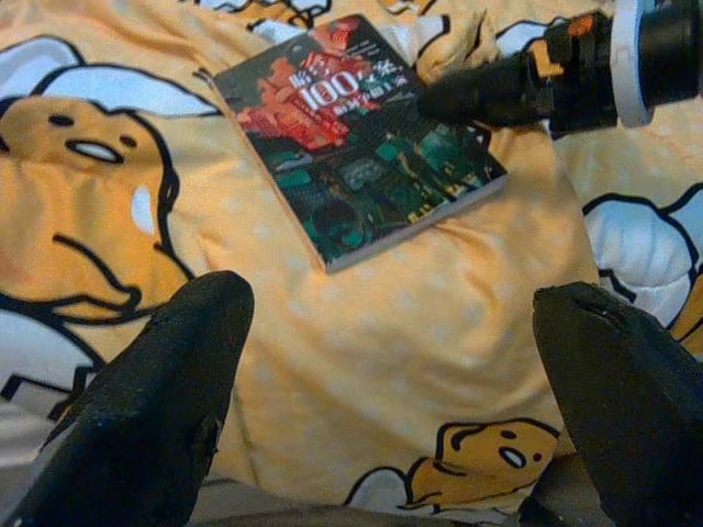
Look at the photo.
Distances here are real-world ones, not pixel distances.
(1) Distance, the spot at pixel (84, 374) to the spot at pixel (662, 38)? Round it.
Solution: 34 cm
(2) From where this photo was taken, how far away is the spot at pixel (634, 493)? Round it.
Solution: 7 cm
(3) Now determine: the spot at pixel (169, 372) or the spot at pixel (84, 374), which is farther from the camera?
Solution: The spot at pixel (84, 374)
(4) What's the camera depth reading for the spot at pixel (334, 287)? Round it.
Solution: 27 cm
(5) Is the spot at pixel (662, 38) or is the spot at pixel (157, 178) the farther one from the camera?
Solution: The spot at pixel (157, 178)
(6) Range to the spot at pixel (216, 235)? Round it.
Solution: 28 cm
